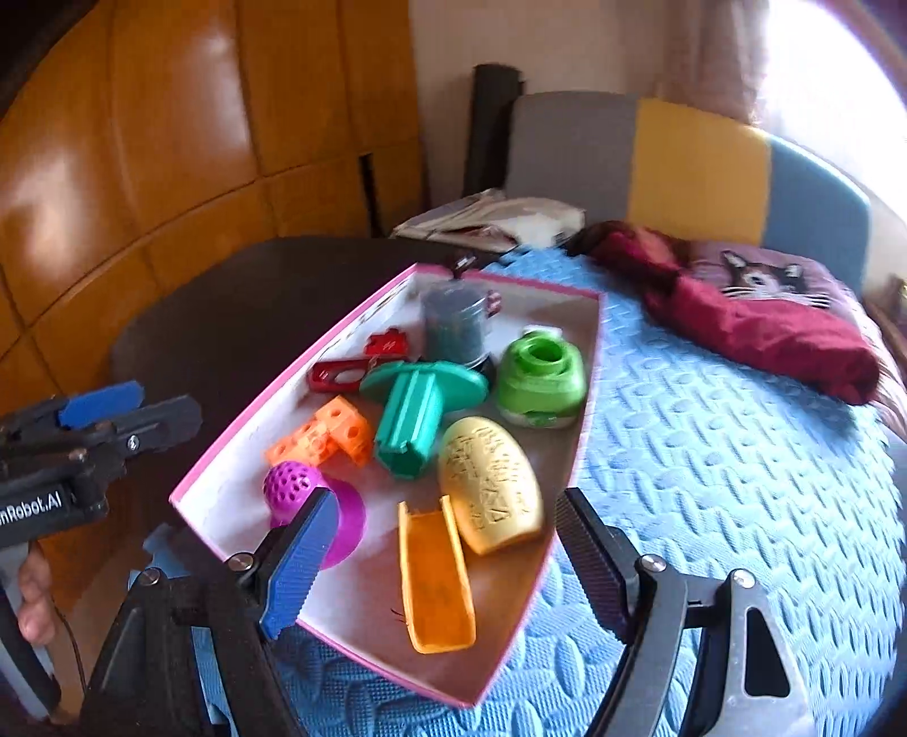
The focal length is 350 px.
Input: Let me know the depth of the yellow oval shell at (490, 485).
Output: 0.148 meters
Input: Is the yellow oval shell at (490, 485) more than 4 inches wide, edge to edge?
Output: Nope
